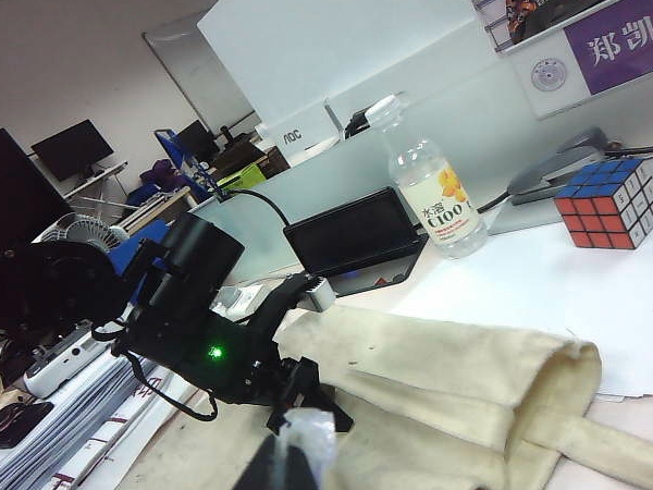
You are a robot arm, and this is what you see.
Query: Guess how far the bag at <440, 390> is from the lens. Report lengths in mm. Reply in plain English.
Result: Somewhere near 387 mm.
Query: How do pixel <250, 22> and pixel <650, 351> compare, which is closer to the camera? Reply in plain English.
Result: Closer: pixel <650, 351>
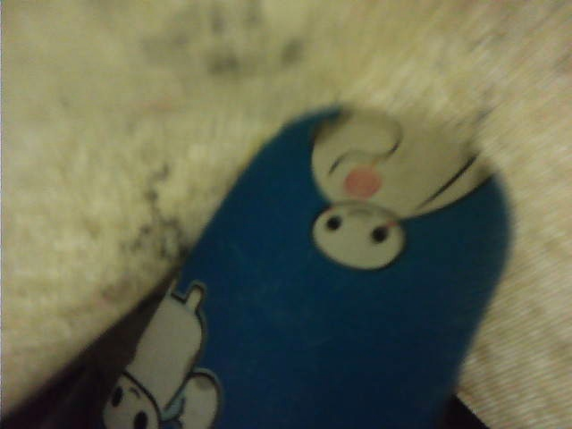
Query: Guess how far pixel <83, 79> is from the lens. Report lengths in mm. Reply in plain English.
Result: Somewhere near 109 mm.
